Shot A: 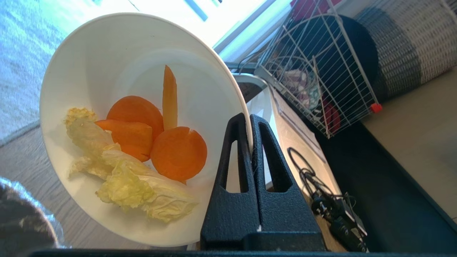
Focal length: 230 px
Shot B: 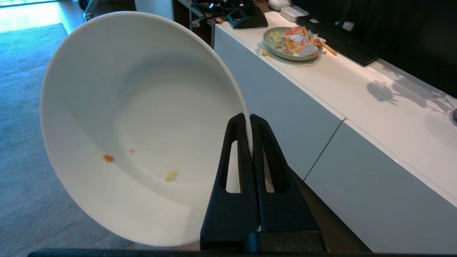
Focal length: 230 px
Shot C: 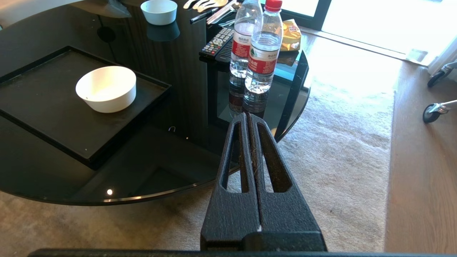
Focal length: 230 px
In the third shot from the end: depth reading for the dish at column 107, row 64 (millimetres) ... 142
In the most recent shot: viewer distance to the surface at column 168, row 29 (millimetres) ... 765
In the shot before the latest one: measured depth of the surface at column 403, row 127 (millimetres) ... 570
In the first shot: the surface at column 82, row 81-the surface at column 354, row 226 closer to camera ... surface at column 82, row 81
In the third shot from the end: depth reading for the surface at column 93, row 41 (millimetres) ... 123
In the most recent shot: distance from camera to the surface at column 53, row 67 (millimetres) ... 587
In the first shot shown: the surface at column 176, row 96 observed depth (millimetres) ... 159
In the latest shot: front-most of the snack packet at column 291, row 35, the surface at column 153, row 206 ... snack packet at column 291, row 35
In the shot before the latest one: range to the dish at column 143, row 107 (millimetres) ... 173
